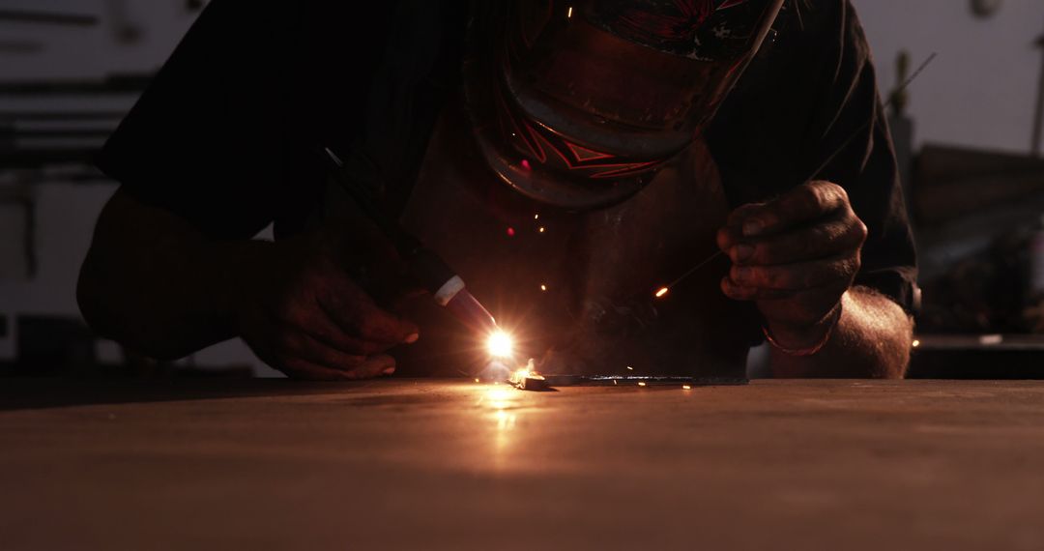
Give the depth of the welding torch near (416, 253) relative to the camera. I need it in cm. Answer in a sentence.
From the lens, the welding torch near (416, 253) is about 101.2 cm away.
